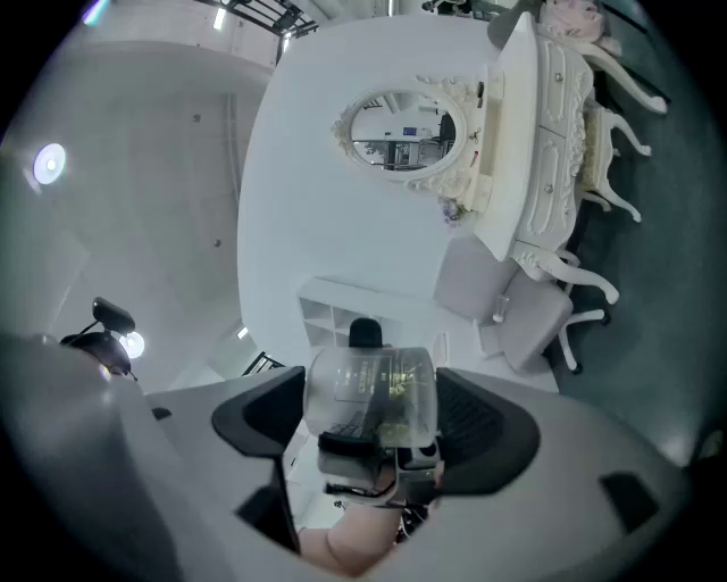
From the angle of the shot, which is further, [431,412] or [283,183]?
[283,183]

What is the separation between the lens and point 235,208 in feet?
12.55

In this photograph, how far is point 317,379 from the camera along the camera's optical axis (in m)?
0.08

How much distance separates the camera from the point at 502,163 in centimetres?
49.1

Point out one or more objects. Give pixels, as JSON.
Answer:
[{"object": "oval mirror", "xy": [403, 132]}]

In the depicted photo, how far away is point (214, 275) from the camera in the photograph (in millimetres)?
3660

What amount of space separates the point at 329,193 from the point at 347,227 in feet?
0.83

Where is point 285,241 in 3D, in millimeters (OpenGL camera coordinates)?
(-691, 393, -1356)

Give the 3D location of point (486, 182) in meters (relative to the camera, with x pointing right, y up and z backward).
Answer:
(0.536, 0.469, -0.600)

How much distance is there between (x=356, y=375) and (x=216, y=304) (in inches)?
221.99

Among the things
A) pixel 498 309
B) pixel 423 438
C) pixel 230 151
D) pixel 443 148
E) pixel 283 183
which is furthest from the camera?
pixel 230 151

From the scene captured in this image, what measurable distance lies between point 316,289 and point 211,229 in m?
4.34

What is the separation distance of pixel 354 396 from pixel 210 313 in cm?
559.1

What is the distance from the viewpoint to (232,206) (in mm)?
3728

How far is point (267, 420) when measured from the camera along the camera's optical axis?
0.05 meters

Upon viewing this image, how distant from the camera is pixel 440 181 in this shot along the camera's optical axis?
75.6 centimetres

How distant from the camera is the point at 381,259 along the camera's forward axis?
3.840 feet

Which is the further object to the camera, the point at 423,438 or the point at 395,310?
the point at 395,310
